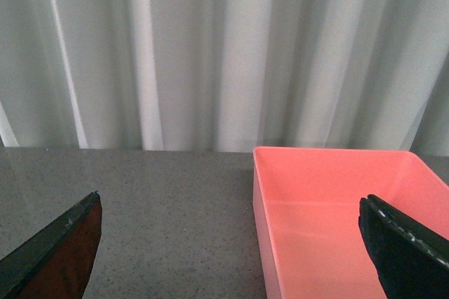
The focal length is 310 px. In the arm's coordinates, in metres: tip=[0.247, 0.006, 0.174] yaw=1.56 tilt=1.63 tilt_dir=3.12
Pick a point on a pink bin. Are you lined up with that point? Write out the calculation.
Pink bin: pixel (319, 271)
Going straight down, the gripper lands: below the image
Error right in the image ≈ 0.144 m
Error up in the image ≈ 0.196 m
Image right, in the arm's axes = (cos(yaw), sin(yaw)) = (cos(1.56), sin(1.56)) = (0.011, 1.000)
Image up, in the arm's axes = (-sin(yaw), cos(yaw)) = (-1.000, 0.011)
Move = error right × image right + error up × image up = 0.144 × (0.011, 1.000) + 0.196 × (-1.000, 0.011) = (-0.194, 0.146) m
Target = tip + move = (0.247, 0.006) + (-0.194, 0.146) = (0.053, 0.152) m
Distance to move = √((-0.194)² + 0.146²) = 0.243 m
Lined up (within 0.02 m)? 0.243 ≥ 0.02, so no
